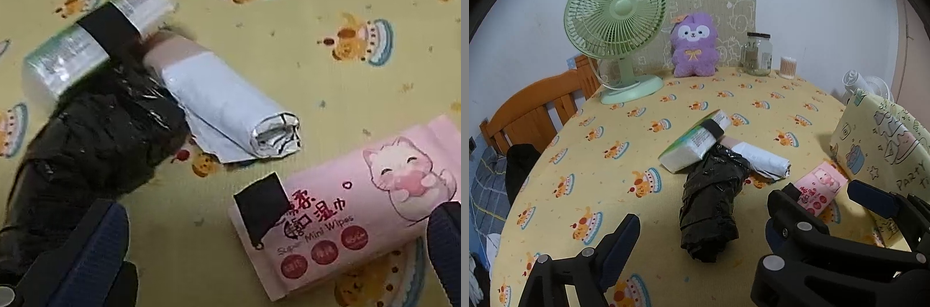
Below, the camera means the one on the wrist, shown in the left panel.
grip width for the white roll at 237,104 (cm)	3.3
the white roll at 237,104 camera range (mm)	169
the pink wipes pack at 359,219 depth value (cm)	14.2
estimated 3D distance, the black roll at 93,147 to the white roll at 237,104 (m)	0.057
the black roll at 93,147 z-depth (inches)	5.9
